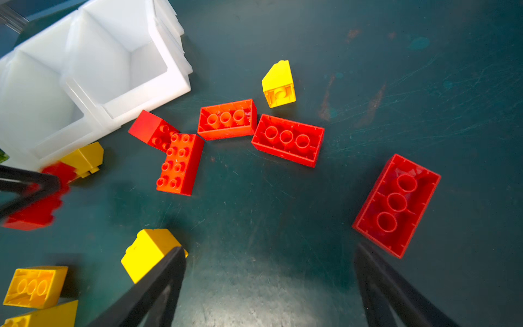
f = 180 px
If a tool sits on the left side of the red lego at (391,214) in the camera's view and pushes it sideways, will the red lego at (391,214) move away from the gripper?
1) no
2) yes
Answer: 2) yes
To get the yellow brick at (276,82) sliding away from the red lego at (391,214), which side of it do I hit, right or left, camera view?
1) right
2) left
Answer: 1) right
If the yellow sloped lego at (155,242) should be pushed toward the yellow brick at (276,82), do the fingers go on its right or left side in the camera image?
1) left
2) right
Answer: 1) left
